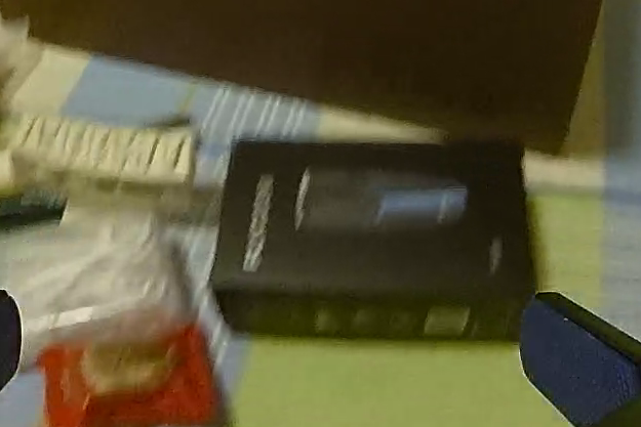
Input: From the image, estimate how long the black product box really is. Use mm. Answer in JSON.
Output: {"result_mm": 123}
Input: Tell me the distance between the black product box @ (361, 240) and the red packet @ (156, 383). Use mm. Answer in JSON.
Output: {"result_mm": 98}
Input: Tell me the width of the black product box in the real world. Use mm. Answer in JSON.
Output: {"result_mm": 82}
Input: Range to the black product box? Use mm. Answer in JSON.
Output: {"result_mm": 296}
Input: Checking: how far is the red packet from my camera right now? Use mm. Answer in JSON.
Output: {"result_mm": 283}
